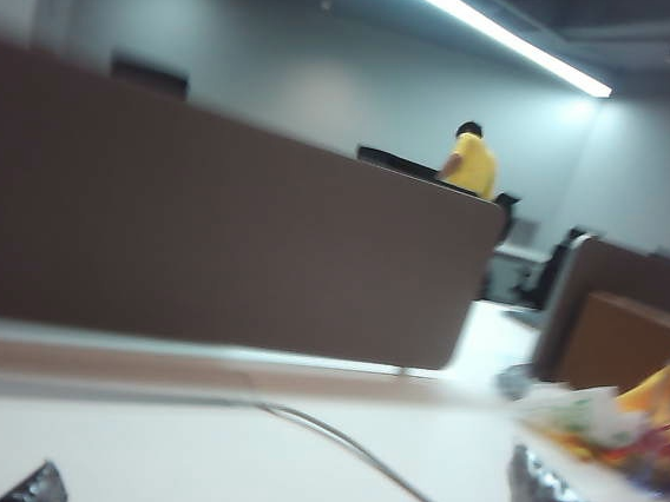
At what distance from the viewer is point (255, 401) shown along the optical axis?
0.706 metres

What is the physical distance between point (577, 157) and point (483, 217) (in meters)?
5.775

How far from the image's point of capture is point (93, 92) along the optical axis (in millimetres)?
625

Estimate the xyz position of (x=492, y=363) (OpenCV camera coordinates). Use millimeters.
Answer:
(358, 256, 1213)

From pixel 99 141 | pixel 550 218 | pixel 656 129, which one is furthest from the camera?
pixel 550 218

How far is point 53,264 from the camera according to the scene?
0.667 meters

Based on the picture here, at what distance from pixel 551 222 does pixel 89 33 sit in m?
5.144

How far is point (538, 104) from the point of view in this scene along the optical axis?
5873mm

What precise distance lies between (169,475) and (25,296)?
31.1 cm

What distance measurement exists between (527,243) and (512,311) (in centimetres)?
448.8

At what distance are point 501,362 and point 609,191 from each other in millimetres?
5160

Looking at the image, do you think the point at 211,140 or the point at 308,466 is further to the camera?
the point at 211,140

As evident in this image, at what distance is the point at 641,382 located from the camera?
94.0 centimetres

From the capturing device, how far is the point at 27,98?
601 mm

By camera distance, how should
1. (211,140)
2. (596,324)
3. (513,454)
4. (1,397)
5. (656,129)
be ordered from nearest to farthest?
(1,397)
(211,140)
(513,454)
(596,324)
(656,129)

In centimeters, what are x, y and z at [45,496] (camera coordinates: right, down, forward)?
(-4.8, 4.1, 8.8)

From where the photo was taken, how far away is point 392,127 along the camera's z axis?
18.599 ft

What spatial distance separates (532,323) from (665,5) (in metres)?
4.212

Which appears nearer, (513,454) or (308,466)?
(308,466)

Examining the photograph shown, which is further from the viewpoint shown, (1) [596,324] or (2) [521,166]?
(2) [521,166]

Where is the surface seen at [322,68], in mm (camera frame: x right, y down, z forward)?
(-125, -1845, 5475)

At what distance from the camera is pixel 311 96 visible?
18.066ft

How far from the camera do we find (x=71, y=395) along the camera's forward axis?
1.972ft
